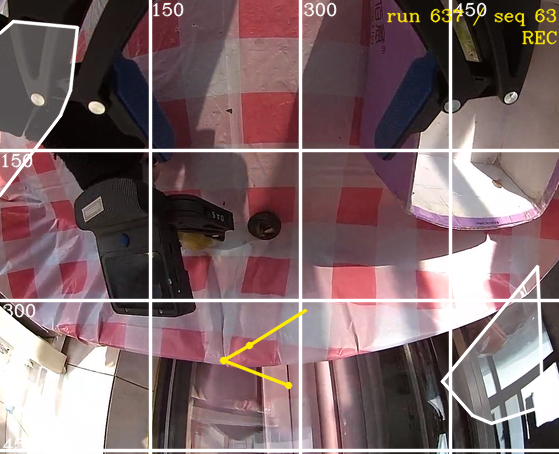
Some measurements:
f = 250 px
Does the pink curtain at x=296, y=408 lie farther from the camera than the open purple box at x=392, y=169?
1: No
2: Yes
2: Yes
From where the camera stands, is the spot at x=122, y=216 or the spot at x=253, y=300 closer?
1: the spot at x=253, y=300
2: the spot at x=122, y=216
2: the spot at x=122, y=216
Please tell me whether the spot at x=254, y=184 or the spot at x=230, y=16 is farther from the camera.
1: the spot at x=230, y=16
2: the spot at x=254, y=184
2: the spot at x=254, y=184
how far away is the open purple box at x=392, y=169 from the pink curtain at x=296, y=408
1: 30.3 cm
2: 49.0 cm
2: 49.0 cm
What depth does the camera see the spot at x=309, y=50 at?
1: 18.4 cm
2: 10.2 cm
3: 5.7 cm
1: 18.4 cm
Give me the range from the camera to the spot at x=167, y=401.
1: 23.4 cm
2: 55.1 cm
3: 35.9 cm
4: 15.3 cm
3: 35.9 cm
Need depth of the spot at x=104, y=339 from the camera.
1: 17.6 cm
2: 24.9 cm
2: 24.9 cm
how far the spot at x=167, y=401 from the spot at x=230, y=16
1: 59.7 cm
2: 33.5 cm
1: 59.7 cm
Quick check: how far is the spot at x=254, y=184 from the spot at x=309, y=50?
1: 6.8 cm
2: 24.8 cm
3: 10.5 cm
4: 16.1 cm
4: 16.1 cm
